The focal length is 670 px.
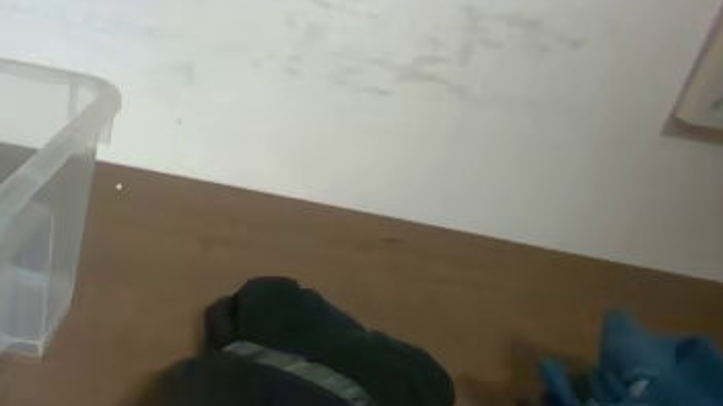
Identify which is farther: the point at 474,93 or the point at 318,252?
the point at 474,93

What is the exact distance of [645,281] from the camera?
679 mm

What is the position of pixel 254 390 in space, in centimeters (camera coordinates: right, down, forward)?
(-5.0, 8.8, 30.6)

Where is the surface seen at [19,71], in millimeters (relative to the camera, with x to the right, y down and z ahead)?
(-189, -74, 350)

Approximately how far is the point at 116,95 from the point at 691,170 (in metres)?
0.540

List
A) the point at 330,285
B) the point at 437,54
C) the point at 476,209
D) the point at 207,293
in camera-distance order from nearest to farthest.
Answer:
the point at 207,293
the point at 330,285
the point at 437,54
the point at 476,209

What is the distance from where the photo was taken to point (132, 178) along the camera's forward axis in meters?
0.592

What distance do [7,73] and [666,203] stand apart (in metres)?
0.590

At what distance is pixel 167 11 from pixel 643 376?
0.445 metres

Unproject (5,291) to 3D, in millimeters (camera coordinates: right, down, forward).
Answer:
(-167, 41, 290)

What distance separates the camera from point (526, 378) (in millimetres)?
466

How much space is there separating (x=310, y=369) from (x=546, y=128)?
39.1 centimetres

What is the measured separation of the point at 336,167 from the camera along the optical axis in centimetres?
63.7

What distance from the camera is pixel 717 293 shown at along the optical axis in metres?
0.700

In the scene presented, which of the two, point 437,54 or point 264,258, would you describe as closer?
point 264,258

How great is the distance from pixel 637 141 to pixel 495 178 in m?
0.126

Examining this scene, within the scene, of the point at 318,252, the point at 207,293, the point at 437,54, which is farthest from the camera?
the point at 437,54

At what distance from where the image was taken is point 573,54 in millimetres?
619

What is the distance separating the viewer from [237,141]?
2.021 feet

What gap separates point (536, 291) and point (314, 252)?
0.193 meters

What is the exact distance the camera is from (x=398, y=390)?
0.348 meters

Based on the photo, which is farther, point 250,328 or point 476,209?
point 476,209

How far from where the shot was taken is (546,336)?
0.526m
